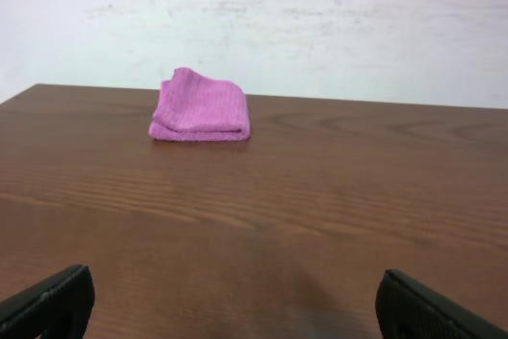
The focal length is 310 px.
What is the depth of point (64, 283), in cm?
8.0
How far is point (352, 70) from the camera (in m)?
0.590
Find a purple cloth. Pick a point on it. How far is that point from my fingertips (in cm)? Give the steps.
Where the fingertips would meet: at (230, 283), depth ≈ 9.5 cm
Purple cloth: at (202, 109), depth ≈ 49.4 cm
Ahead = object depth - fingertip depth = 49.4 - 9.5 = 39.9 cm
Right of the fingertips ≈ -4.8 cm
Down from the fingertips ≈ -13.4 cm
Distance = √(ahead² + right² + down²) = √(39.9² + (-4.8)² + (-13.4)²) = 42.4 cm
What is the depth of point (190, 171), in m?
0.410
